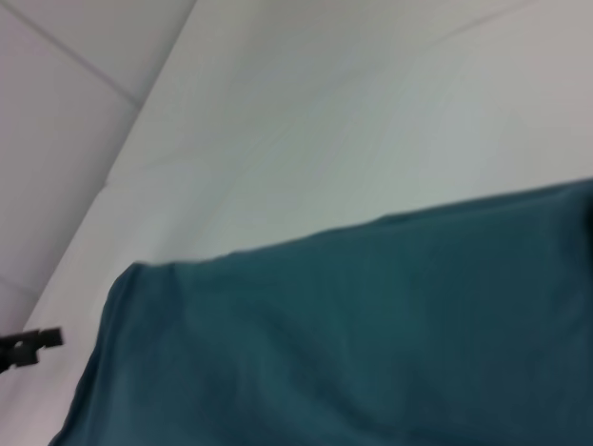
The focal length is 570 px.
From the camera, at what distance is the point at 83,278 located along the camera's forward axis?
0.811 metres

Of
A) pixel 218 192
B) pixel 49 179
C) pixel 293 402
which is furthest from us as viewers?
pixel 49 179

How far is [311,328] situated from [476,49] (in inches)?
9.87

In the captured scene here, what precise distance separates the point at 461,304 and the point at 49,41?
0.914m

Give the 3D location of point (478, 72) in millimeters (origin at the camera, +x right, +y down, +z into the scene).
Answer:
(136, -112, 433)

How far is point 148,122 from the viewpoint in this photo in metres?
0.986

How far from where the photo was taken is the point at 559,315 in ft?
0.870

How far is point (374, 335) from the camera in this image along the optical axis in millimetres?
343

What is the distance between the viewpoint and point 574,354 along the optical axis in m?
0.253

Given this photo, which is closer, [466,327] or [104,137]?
[466,327]

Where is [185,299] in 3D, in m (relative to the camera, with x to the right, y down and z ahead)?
(-0.105, 0.072, 0.546)

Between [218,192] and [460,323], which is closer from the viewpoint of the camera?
[460,323]

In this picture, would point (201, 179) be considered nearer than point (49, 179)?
Yes

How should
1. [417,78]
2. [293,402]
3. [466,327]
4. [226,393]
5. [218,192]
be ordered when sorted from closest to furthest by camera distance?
[466,327] < [293,402] < [226,393] < [417,78] < [218,192]

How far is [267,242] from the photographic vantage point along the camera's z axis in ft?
1.690

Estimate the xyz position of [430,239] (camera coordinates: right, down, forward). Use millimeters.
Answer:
(81, 10, 346)

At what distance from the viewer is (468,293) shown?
0.308 meters

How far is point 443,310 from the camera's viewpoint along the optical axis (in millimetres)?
314

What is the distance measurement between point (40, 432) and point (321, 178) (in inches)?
17.02

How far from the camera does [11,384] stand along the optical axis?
0.799 m

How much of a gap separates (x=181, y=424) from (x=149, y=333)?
0.132 metres

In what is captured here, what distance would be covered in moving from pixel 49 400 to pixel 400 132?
0.506 metres

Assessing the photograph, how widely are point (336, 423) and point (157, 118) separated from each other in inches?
28.87
